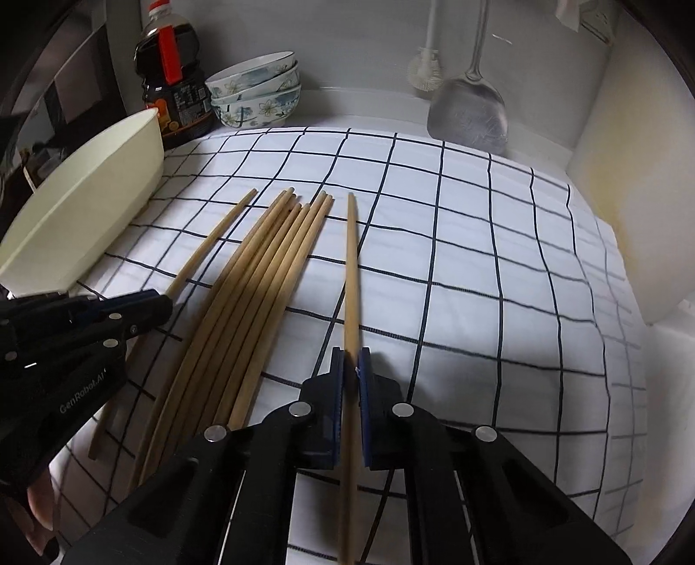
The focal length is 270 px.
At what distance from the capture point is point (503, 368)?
124mm

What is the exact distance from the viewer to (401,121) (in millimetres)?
307

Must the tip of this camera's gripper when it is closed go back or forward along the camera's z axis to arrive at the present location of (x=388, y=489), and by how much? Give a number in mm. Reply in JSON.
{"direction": "back", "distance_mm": 35}

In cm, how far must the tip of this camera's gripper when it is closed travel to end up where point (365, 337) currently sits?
1.8

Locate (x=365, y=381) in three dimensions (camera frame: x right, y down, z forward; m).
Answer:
(0.006, 0.031, 0.095)

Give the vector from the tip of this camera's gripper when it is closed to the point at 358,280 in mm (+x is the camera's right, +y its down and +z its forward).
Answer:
(4, -45, 25)

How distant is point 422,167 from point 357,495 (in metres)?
0.24

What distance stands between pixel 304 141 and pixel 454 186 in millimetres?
149

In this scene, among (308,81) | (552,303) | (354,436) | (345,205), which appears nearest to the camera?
(354,436)

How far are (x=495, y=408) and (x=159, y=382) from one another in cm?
18.0

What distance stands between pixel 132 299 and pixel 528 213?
0.30 metres

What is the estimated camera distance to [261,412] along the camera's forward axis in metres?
0.11

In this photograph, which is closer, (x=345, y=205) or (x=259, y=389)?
(x=259, y=389)

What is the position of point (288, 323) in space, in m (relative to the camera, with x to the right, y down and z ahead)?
(-0.032, 0.014, 0.139)

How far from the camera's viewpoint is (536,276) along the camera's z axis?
0.16 meters

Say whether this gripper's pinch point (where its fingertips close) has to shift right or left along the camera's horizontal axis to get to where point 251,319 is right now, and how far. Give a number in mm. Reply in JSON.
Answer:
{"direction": "left", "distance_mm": 53}

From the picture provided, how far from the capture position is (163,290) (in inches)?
5.90

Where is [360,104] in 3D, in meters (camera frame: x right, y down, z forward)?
(0.016, -0.266, 0.301)

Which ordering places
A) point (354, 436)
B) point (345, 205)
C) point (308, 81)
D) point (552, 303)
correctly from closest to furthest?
point (354, 436)
point (552, 303)
point (345, 205)
point (308, 81)

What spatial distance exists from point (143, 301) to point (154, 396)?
0.05 metres

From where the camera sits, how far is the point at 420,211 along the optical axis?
0.621 feet

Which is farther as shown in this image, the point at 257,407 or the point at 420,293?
the point at 420,293

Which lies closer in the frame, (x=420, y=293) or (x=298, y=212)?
(x=420, y=293)

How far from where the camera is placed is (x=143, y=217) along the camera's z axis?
19.3cm

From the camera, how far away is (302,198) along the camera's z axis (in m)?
0.20

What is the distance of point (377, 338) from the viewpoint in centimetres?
13.5

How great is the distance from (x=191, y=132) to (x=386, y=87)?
28.2cm
